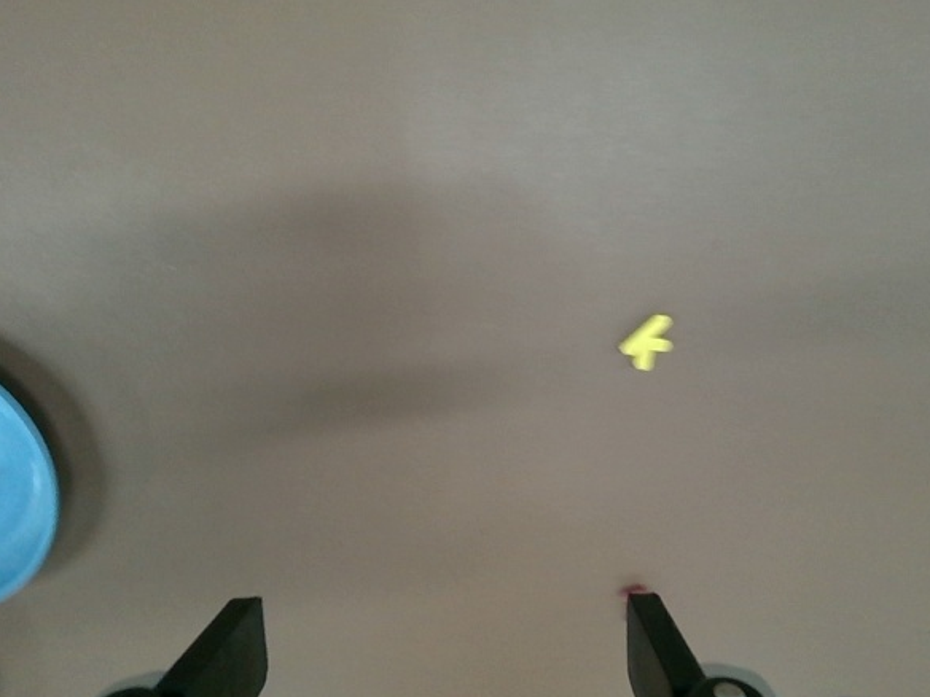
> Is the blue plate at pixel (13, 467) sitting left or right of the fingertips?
I'd say left.
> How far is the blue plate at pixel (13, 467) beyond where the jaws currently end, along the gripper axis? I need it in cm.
That'd be 24 cm.
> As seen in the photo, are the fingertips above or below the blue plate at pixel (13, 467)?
In the photo, the fingertips are below the blue plate at pixel (13, 467).
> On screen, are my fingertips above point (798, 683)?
Yes.
